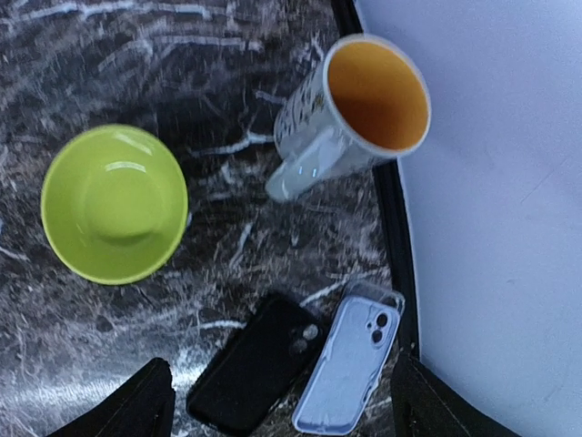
Query: What depth does the camera see pixel <65, 398> at? Tell me briefly.
Result: Roughly 21.7 cm.
Query: how far is it pixel <65, 398> to pixel <545, 287>
Tell me briefly.
Result: Close to 46.0 cm.
Query: Taking 10 cm as the threshold, is pixel <486, 89> beyond it from the camera?
Result: Yes
Query: For this image, is the camera closer to pixel <297, 78> or not, when compared with pixel <275, 177>?
Result: No
Query: How far off is pixel <306, 163> from whoever took this picture? Tell me briefly.
Result: Estimated at 18.6 cm.
